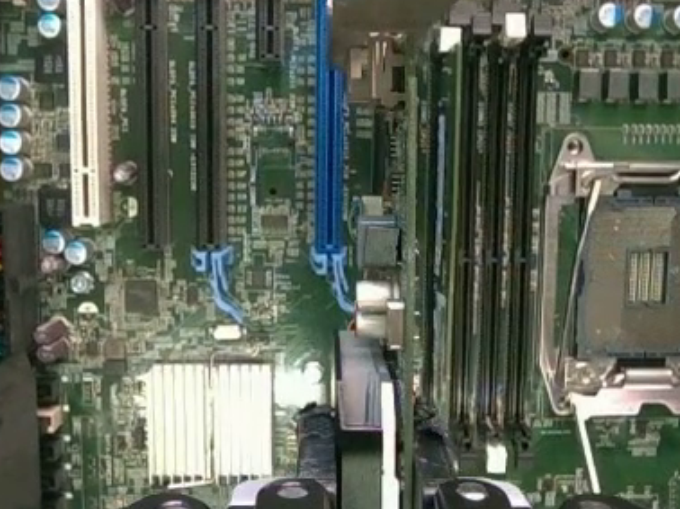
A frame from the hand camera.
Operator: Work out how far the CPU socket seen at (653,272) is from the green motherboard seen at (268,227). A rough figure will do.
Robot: 6 inches
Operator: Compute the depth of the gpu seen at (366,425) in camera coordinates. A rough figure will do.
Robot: 5 inches
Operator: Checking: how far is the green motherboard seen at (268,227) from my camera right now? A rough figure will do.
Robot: 10 inches
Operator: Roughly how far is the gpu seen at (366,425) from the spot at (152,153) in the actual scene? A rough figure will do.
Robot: 6 inches
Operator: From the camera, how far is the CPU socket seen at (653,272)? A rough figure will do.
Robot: 10 inches
